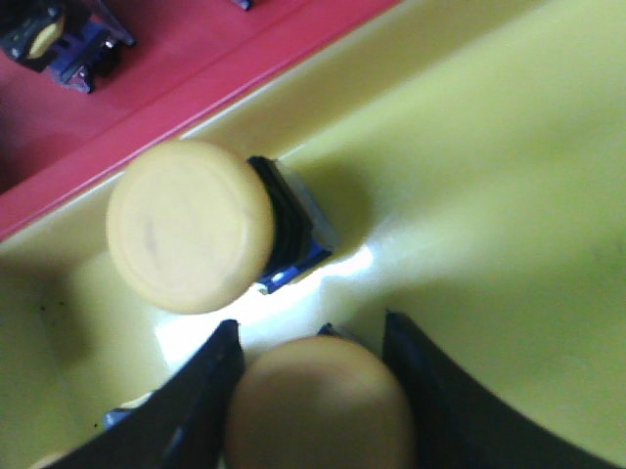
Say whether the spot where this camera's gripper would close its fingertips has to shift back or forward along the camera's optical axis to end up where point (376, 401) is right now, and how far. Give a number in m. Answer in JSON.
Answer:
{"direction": "back", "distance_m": 0.028}

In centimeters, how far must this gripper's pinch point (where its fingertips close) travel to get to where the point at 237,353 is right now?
2.4

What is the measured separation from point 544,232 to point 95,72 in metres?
0.172

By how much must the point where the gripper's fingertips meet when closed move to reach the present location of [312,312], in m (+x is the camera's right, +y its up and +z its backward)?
(-0.002, 0.000, -0.055)

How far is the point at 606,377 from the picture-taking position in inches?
5.79

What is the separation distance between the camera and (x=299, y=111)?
162mm

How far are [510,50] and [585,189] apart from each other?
0.050 meters

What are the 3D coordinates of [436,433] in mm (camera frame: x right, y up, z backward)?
(20, -33, -76)

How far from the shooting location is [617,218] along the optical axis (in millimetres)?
148

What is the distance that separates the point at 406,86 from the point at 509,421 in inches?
4.80

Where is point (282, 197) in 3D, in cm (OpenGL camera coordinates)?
(-0.8, 0.7, -13.6)

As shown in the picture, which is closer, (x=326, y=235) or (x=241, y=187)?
(x=241, y=187)

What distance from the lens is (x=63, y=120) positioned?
19.8 centimetres

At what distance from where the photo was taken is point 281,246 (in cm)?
13.2

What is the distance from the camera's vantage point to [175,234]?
101 mm

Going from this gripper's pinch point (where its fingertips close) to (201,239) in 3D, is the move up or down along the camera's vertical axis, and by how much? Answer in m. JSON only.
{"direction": "up", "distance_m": 0.029}

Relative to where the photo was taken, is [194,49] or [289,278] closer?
[289,278]

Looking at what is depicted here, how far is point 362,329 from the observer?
0.548ft

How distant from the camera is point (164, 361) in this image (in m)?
0.185

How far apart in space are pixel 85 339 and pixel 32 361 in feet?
0.064

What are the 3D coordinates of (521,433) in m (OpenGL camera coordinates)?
(0.029, -0.029, -0.067)

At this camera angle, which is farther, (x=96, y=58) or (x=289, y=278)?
(x=96, y=58)

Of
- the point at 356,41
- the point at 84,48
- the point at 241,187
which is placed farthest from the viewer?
the point at 84,48

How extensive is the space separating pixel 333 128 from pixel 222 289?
0.295 feet

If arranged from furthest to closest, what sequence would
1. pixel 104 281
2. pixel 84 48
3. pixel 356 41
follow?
pixel 104 281 → pixel 84 48 → pixel 356 41

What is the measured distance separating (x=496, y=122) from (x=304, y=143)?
0.213 feet

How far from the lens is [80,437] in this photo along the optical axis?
7.50 inches
